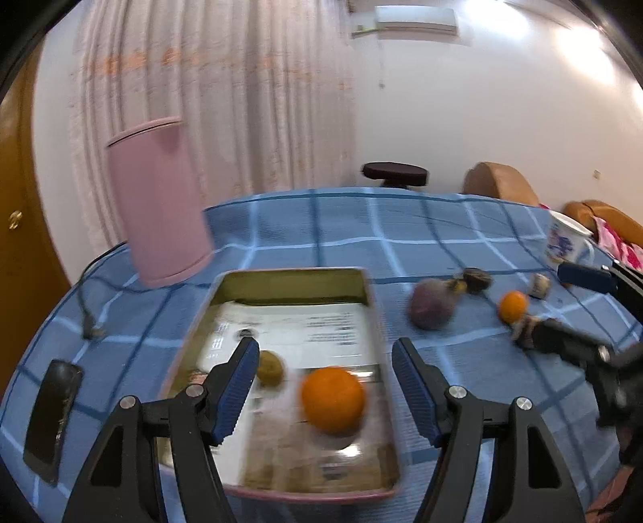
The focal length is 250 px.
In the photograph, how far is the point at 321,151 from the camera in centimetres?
189.7

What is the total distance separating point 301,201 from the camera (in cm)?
41.8

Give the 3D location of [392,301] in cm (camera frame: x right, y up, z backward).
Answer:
(7.7, -2.7, -26.9)

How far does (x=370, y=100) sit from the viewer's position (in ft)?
6.75

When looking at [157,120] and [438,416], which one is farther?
[157,120]

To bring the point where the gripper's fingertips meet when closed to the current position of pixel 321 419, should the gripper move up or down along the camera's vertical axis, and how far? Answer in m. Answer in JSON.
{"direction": "down", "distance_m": 0.054}

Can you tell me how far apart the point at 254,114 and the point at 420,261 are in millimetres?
1290

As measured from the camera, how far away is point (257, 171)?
1313mm

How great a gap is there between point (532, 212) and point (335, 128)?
198.4cm

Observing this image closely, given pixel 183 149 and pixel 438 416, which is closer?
pixel 438 416

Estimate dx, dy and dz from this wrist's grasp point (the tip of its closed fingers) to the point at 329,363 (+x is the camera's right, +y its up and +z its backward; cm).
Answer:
(0.5, -3.8, -7.3)

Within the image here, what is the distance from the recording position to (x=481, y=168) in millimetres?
1353

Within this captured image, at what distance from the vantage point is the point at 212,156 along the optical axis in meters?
1.01

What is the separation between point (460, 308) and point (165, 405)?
286 mm

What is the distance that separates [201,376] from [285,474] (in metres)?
0.10

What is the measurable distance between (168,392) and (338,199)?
0.39 m

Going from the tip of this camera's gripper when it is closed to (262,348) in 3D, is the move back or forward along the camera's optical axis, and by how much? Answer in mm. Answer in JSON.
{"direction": "forward", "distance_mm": 86}

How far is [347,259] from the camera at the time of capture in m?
0.35

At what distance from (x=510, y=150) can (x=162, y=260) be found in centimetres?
288.4

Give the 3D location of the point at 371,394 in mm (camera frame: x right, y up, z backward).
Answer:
(37, -91, -175)

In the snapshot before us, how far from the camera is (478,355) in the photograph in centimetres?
19.6

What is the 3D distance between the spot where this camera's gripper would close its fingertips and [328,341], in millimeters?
97

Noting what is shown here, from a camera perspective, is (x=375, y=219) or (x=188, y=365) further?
(x=375, y=219)

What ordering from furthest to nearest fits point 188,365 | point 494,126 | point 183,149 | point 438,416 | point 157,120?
point 494,126 → point 183,149 → point 157,120 → point 188,365 → point 438,416

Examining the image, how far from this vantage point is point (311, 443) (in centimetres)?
14.3

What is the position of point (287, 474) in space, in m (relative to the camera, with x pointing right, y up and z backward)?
(-0.024, -0.128, -0.123)

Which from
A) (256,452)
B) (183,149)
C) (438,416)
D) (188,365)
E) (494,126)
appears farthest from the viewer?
(494,126)
